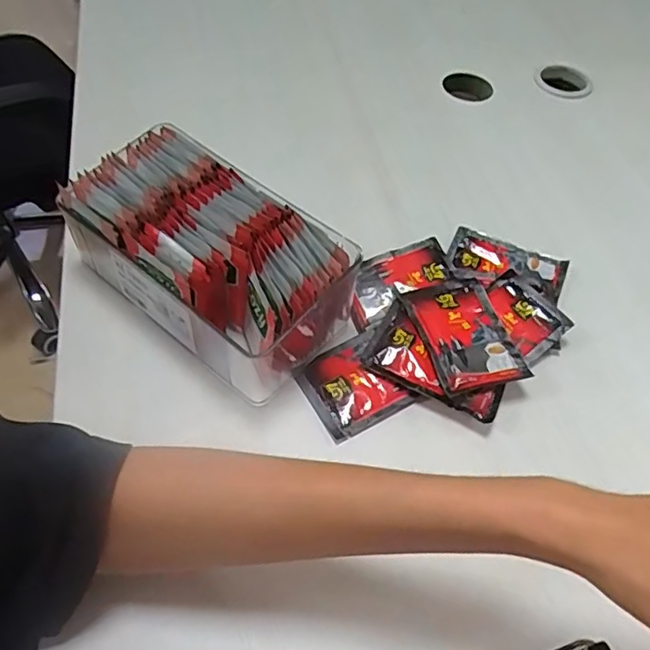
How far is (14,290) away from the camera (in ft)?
3.99

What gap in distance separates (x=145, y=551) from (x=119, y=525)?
0.02 m

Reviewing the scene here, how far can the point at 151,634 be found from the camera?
31.4 centimetres

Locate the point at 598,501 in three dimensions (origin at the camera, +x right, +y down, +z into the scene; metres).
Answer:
(0.108, 0.070, 0.228)

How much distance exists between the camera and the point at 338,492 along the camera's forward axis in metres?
0.26

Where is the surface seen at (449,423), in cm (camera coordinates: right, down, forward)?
(8.9, 7.0, 41.0)

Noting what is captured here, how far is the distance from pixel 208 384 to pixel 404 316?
0.515 ft

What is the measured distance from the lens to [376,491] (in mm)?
257

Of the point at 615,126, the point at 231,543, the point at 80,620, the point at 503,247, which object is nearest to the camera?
the point at 231,543

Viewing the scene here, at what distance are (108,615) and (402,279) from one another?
1.017 feet

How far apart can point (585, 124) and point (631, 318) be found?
0.806ft

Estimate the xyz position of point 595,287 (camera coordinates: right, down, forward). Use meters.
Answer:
(0.240, -0.033, 0.512)

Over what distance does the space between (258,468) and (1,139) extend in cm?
77.5

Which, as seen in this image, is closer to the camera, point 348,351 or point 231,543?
point 231,543

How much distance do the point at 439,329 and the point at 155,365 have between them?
8.70 inches

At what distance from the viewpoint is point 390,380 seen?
419 millimetres

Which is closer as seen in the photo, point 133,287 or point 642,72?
point 133,287

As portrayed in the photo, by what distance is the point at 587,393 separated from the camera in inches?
17.66

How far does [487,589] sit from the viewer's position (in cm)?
33.6

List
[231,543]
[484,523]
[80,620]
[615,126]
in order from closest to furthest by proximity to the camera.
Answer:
[484,523] → [231,543] → [80,620] → [615,126]

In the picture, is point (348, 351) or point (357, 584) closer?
point (357, 584)

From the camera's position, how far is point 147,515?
272 millimetres

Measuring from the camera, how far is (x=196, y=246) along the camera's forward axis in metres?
0.39
